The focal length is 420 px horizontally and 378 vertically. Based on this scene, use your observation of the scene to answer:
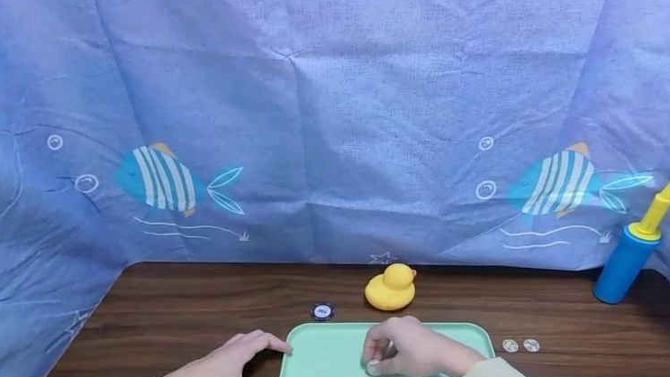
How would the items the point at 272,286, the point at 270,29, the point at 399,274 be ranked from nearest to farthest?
the point at 270,29 < the point at 399,274 < the point at 272,286

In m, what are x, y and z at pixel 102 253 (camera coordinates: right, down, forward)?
(-0.380, 0.121, 0.716)

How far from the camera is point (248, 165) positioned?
64.0 cm

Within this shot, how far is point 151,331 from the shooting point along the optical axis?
660 mm

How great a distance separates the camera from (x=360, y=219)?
0.672 meters

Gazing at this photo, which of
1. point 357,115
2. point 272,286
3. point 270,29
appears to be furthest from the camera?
point 272,286

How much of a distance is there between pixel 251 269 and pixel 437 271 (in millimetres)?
345

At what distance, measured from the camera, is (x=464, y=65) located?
518 mm

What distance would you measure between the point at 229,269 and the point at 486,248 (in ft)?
1.535

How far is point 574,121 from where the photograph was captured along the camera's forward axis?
587 millimetres

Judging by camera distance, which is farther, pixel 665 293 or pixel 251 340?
pixel 665 293

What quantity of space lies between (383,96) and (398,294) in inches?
13.56

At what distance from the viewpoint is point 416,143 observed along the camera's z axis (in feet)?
1.917

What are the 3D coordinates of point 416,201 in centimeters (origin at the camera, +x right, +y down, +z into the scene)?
(12.5, 2.2, 63.2)

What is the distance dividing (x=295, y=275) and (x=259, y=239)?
0.106 meters

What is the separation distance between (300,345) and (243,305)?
144mm

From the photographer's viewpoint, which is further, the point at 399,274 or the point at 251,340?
the point at 399,274

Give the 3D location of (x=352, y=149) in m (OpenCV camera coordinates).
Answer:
(0.026, -0.061, 0.596)

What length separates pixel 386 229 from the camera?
680 mm

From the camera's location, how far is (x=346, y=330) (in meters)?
0.624

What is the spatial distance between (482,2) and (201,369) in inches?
22.75

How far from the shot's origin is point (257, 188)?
0.662 metres

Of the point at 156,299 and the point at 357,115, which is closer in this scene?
the point at 357,115
